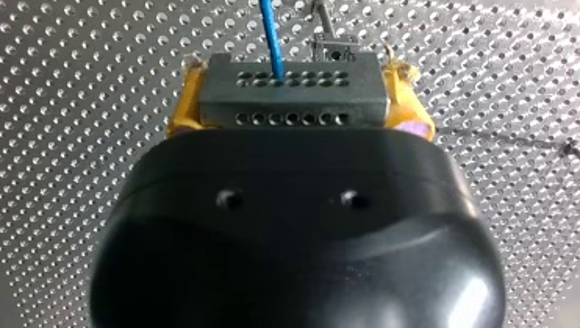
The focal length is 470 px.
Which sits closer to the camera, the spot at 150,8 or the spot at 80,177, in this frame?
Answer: Of the spot at 80,177 and the spot at 150,8, the one nearer the lens is the spot at 150,8.
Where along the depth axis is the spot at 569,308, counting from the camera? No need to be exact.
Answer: In camera coordinates, the spot at 569,308 has a depth of 636mm.
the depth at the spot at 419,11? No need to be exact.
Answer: From the lens, the spot at 419,11 is about 419mm away.
